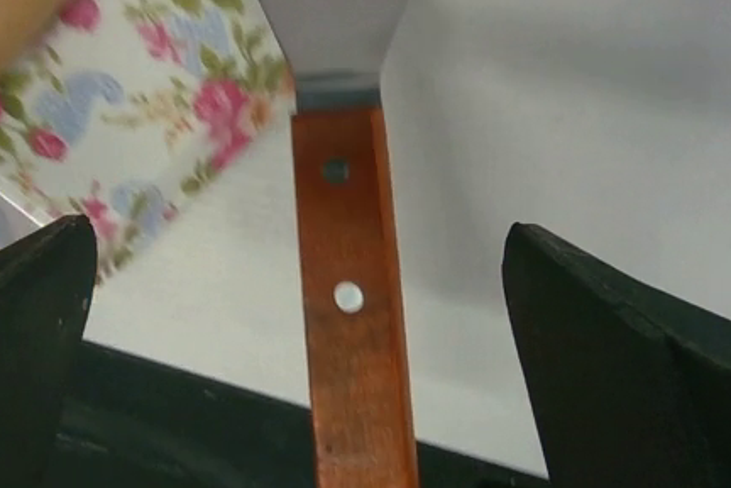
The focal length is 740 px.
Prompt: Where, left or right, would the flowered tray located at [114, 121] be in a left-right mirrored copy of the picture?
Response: right

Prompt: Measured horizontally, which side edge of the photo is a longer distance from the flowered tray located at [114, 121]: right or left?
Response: right

